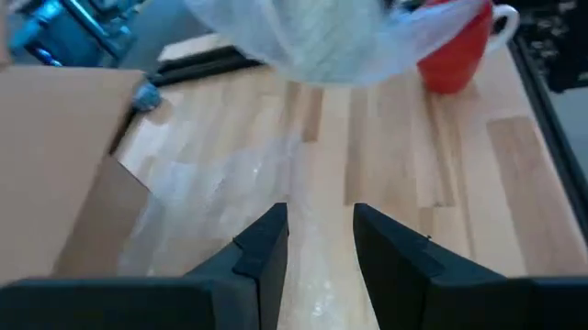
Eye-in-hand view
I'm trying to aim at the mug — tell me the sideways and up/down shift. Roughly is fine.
Right by 18 centimetres, up by 5 centimetres.
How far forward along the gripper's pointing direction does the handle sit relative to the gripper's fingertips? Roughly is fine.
29 centimetres.
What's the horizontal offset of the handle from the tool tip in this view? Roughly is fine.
Right by 24 centimetres.
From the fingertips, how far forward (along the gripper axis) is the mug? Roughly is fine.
30 centimetres.
